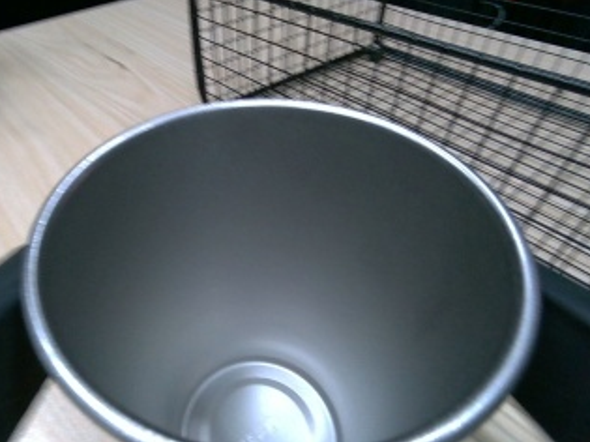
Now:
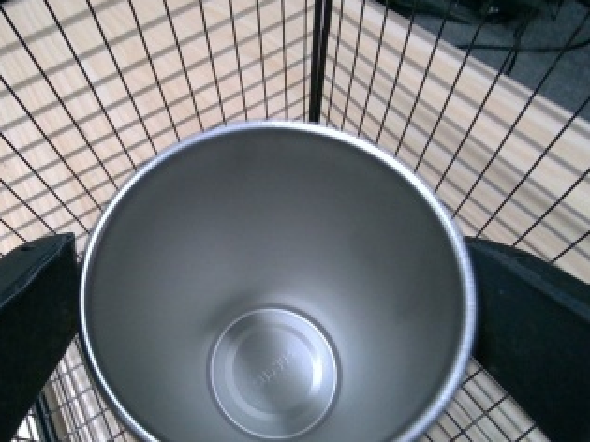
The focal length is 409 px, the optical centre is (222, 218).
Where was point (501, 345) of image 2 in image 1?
on the gripper
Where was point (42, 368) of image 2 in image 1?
on the gripper
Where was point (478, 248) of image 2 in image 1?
on the gripper
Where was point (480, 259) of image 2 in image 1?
on the gripper
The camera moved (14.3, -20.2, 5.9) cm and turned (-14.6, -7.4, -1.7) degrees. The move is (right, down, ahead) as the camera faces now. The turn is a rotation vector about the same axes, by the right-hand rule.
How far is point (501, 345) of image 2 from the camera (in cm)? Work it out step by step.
Match in image 1: it moves with the camera, so can't triangulate
Depth ≈ 7.5 cm
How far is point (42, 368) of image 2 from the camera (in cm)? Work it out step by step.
Match in image 1: it moves with the camera, so can't triangulate
Depth ≈ 7.3 cm
